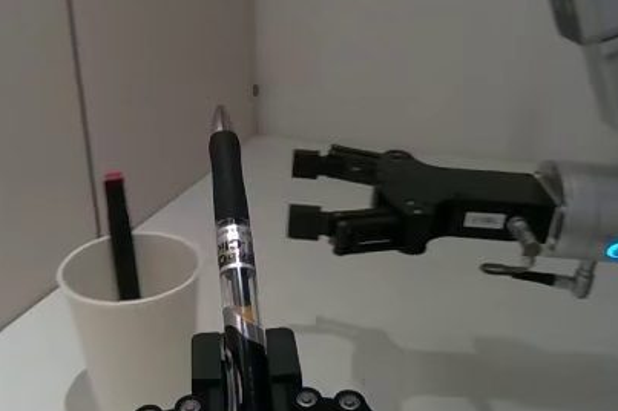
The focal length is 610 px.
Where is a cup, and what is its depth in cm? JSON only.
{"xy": [134, 341], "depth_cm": 34.3}
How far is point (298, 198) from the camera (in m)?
0.744
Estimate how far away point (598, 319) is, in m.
0.512
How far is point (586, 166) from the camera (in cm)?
34.7
